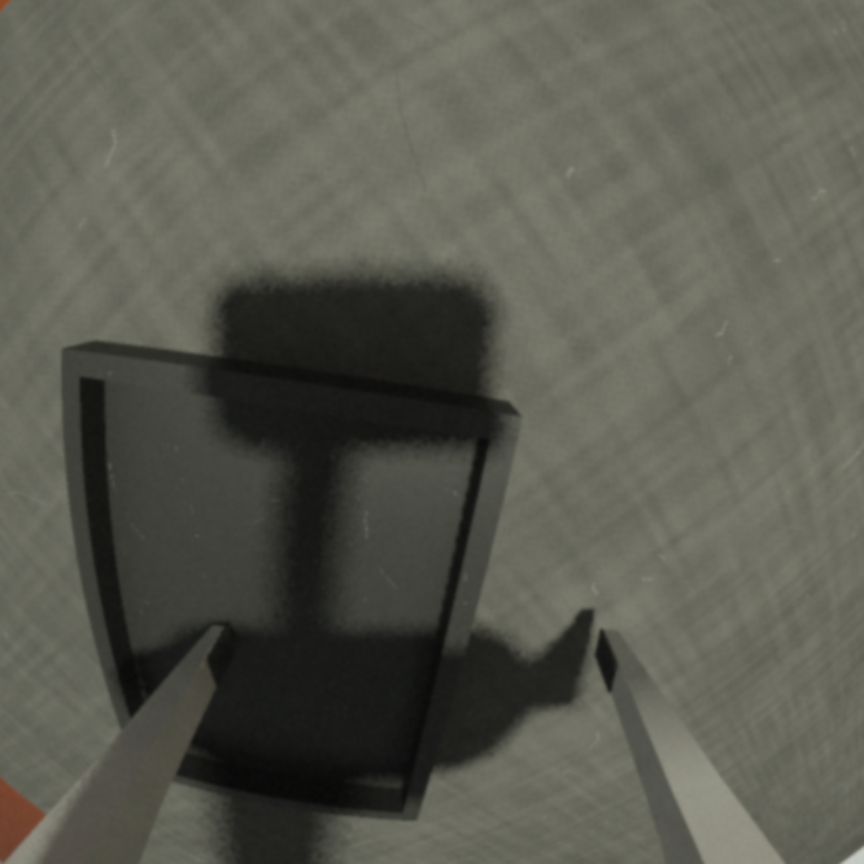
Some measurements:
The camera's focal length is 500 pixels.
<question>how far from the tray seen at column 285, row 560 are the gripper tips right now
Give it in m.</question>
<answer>0.038 m in a straight line.</answer>
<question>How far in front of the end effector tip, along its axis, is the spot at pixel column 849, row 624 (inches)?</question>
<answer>Estimated 0.9 in.</answer>
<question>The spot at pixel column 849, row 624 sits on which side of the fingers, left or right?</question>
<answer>Hmm, right.</answer>
